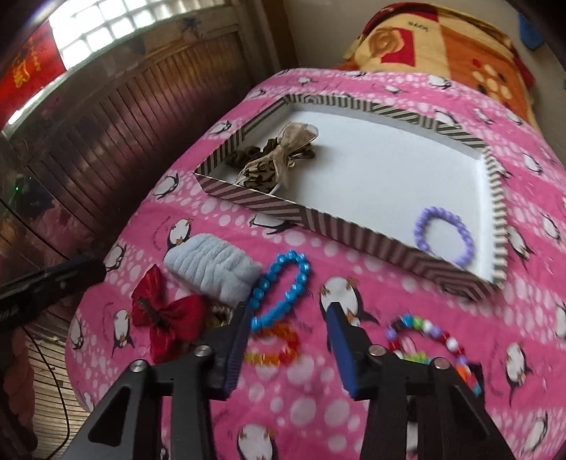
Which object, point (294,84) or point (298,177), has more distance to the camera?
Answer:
point (294,84)
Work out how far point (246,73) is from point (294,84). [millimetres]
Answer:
264 millimetres
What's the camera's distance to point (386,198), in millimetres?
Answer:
209 millimetres
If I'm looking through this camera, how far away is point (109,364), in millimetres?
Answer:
157 millimetres
